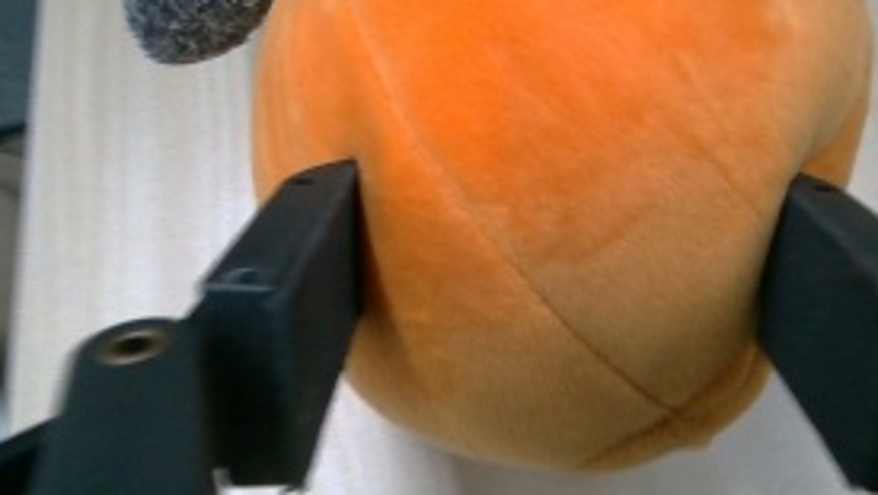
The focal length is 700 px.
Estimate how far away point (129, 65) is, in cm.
22.7
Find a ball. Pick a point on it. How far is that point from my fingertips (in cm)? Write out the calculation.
Where the fingertips would meet: at (540, 200), depth ≈ 11.2 cm
Ball: at (560, 97), depth ≈ 7.9 cm
Ahead = object depth − fingertip depth = 7.9 − 11.2 = -3.3 cm
Right of the fingertips ≈ 0.0 cm
Down from the fingertips ≈ -1.4 cm
Distance = √(ahead² + right² + down²) = √((-3.3)² + 0.0² + (-1.4)²) = 3.6 cm
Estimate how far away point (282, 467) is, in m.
0.069
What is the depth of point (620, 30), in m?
0.080
